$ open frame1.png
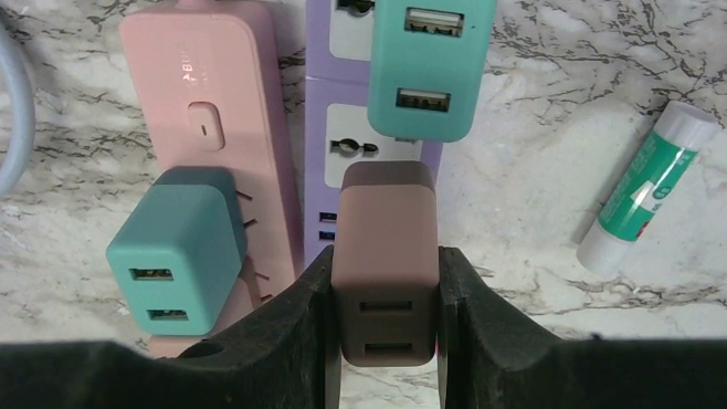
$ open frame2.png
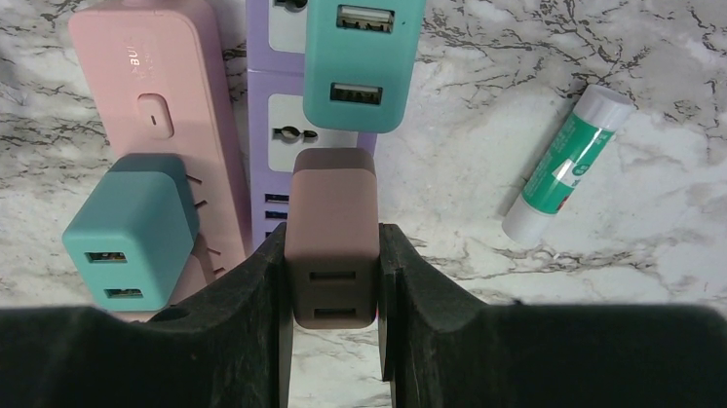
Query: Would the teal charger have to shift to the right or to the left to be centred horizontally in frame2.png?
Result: right
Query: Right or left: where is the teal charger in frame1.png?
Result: left
